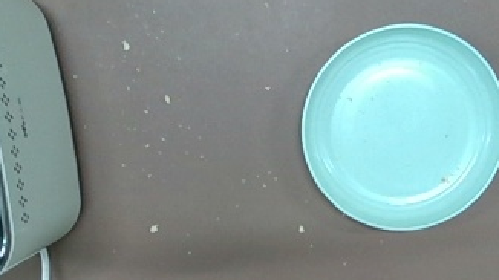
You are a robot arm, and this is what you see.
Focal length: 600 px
1. Would a 10 cm gap between the fingers be wide enough for the blue plate at (404, 130)?
A: Yes
B: No
B
2. Please say which way the blue plate at (404, 130) must be moved horizontally for it to be centred in this photo.
A: right
B: left
B
